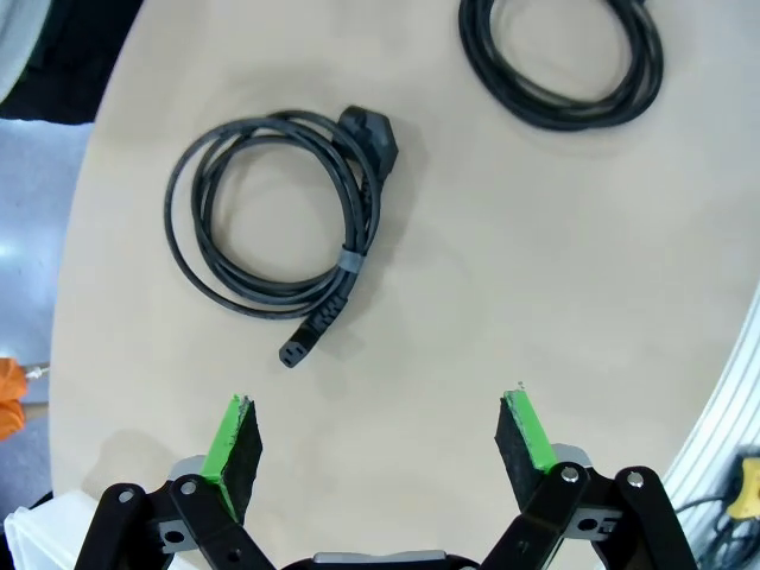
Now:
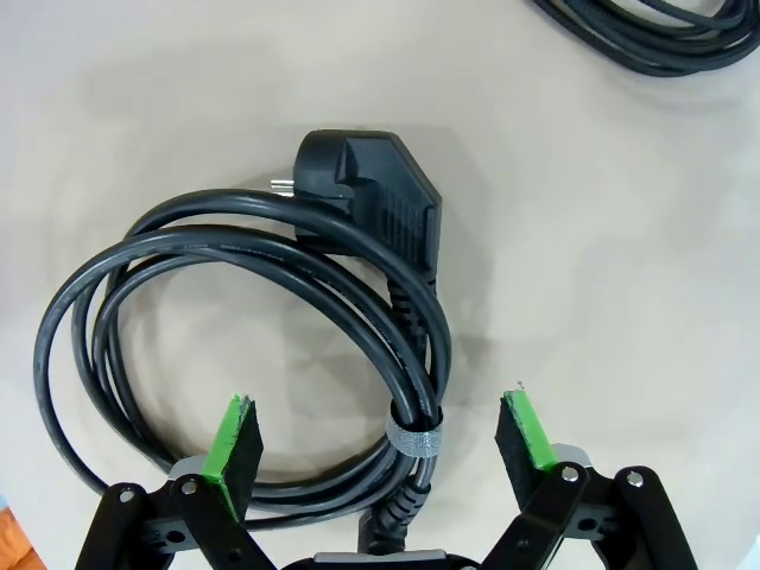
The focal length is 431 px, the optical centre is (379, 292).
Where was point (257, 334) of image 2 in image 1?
[294, 193]
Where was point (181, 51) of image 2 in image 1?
[313, 52]
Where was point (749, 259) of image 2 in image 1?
[594, 258]
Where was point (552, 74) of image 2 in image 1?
[479, 115]
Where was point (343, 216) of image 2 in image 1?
[353, 137]
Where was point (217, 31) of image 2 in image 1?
[333, 50]
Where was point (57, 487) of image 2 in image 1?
[115, 263]
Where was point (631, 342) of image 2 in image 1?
[490, 274]
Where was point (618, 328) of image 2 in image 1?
[483, 260]
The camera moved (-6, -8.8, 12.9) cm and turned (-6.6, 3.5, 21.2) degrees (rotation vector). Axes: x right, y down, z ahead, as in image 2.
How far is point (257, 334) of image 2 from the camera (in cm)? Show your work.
Match in image 1: (294, 193)
Lens distortion: small
Corrected for the turn = (294, 193) rotated by (6.6, -3.5, -21.2) degrees = (223, 183)
Disparity in y = 183 − 334 = -151 px
Pixels from centre = 183 − 292 = -109 px
Depth = (focal length × move down − pixels from centre × move ahead) / disparity = (431 × (-8.8) − (-109) × 12.9) / (-151) = (-3792.8 − (-1406.1)) / (-151) = -2386.7 / (-151) = 15.8 cm
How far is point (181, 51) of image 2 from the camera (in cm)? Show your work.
Match in image 1: (313, 52)
Lens distortion: too large to triangulate
Estimated depth ≈ 12.3 cm
